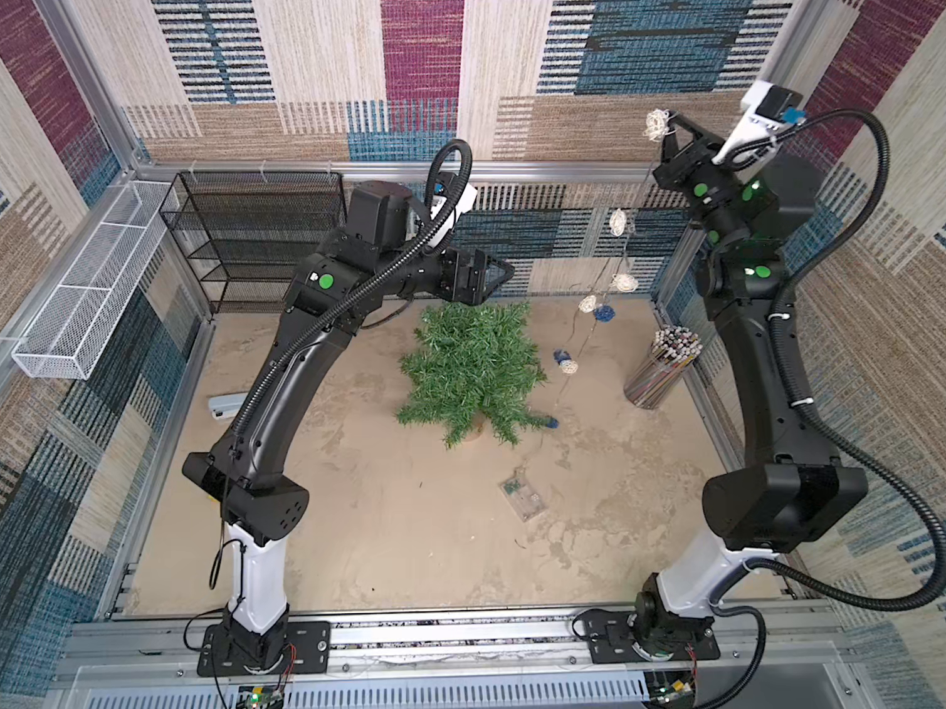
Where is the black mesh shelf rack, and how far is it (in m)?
(240, 233), 1.103 m
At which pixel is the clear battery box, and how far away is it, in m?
(518, 488), 0.907 m
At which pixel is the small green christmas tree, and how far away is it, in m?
(462, 376), 0.715 m
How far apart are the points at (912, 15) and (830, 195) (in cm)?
23.3
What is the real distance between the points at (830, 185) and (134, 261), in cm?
112.6
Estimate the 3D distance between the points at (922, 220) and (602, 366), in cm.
58.1
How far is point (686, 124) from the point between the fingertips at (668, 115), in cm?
3.8
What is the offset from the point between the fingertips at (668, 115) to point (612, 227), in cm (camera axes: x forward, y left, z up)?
5.1, 5.3, -13.5
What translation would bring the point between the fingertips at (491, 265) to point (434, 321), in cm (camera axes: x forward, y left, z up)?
12.5, 7.4, -7.0
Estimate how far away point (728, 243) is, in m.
0.560
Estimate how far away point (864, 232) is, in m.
0.696
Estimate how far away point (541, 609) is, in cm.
80.5
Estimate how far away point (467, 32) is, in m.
0.786
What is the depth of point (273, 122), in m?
0.897
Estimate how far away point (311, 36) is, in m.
0.784
